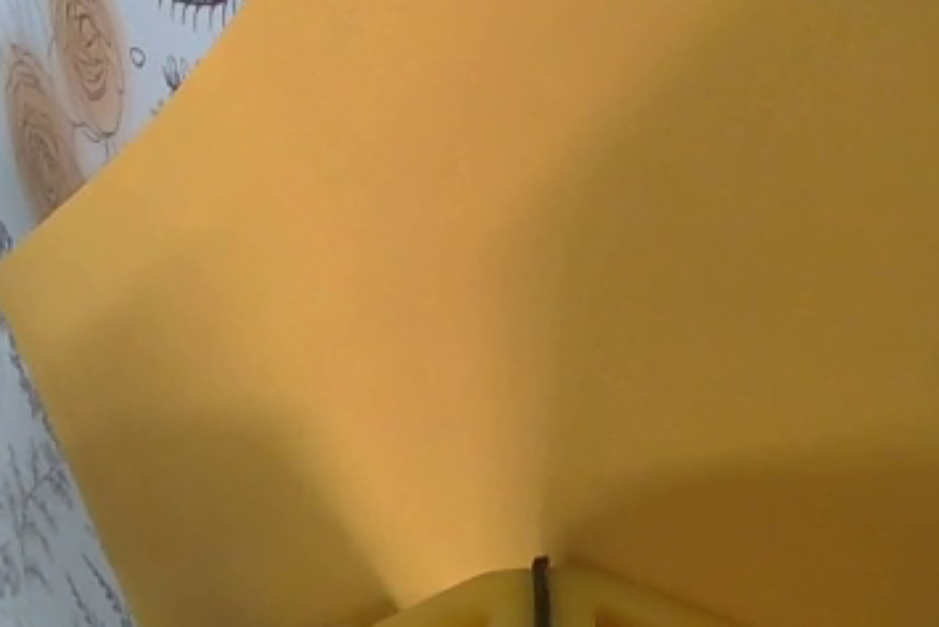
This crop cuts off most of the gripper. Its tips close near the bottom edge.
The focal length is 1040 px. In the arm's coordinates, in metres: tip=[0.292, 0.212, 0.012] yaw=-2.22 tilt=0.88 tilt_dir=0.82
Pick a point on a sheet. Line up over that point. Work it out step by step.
Sheet: at (789, 125)
Where the gripper would land: (564, 607)
Offset right in the image ≈ 0.020 m
Offset up in the image ≈ 0.049 m
Image right, in the arm's axes = (cos(yaw), sin(yaw)) = (cos(-2.22), sin(-2.22)) = (-0.605, -0.797)
Image up, in the arm's axes = (-sin(yaw), cos(yaw)) = (0.797, -0.605)
Move = offset right × image right + offset up × image up = 0.020 × (-0.605, -0.797) + 0.049 × (0.797, -0.605) = (0.027, -0.046) m
Target = tip + move = (0.292, 0.212) + (0.027, -0.046) = (0.319, 0.166) m
Distance to move = √(0.027² + (-0.046)²) = 0.053 m
Lined up before the move (within 0.02 m)? 0.053 ≥ 0.02, so no
